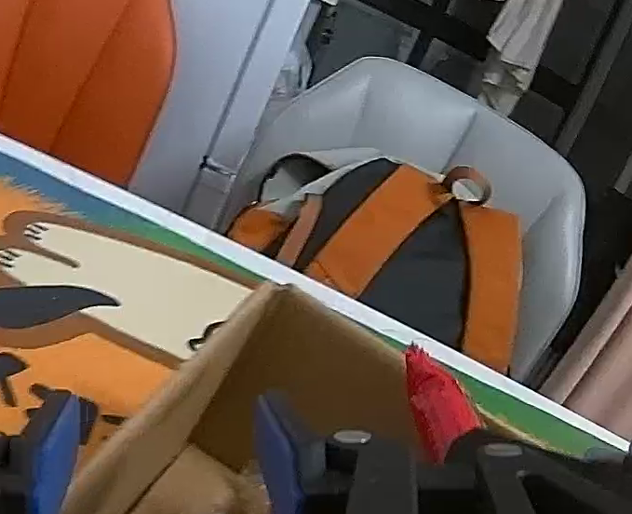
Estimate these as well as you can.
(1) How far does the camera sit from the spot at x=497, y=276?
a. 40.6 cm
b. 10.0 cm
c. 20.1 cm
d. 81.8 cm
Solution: d.
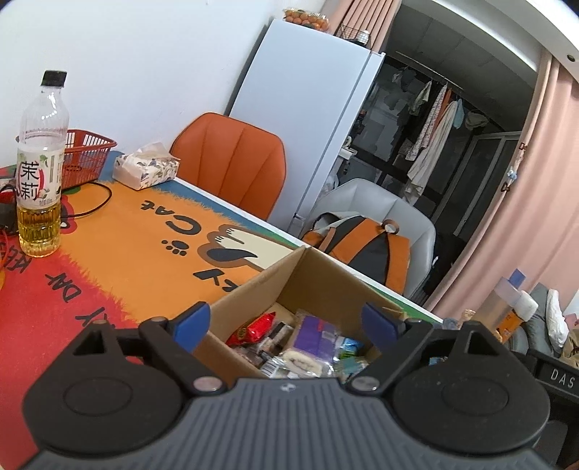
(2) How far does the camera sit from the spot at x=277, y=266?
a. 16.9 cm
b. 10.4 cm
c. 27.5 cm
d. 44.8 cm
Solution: c.
